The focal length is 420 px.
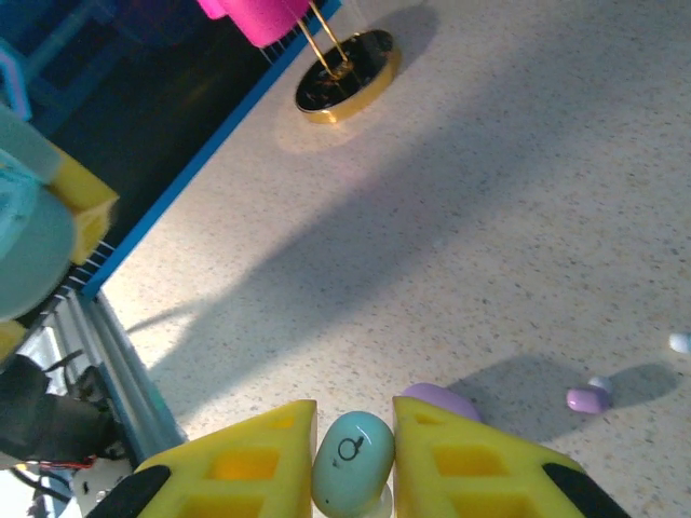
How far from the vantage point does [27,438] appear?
379 mm

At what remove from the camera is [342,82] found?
54.9 centimetres

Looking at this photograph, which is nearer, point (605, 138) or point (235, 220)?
point (605, 138)

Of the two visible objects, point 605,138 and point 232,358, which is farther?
point 232,358

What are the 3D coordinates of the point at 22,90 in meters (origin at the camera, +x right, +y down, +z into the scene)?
(-0.435, -0.232, 0.560)

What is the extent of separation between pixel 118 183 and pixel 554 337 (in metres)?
0.669

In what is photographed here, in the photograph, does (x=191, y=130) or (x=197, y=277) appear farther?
(x=191, y=130)

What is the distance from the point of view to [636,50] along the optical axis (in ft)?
1.201

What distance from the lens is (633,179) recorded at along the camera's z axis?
1.014 feet

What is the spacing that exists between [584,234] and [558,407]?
0.417ft

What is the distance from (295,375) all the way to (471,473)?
317mm

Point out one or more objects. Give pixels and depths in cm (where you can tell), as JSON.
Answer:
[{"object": "pale earbud", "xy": [353, 462], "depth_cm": 8.0}, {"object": "pale blue case", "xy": [30, 248], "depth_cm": 10.0}, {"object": "purple case", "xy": [445, 400]}, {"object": "purple earbud", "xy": [586, 399], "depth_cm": 24.3}]

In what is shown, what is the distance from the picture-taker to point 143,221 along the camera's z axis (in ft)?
2.311

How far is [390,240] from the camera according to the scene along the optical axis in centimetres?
39.9

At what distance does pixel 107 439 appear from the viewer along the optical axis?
1.436ft

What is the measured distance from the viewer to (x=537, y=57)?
422mm

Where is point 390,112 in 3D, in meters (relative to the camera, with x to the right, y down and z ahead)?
(0.051, -0.178, 0.499)

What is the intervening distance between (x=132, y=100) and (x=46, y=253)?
64.9 centimetres
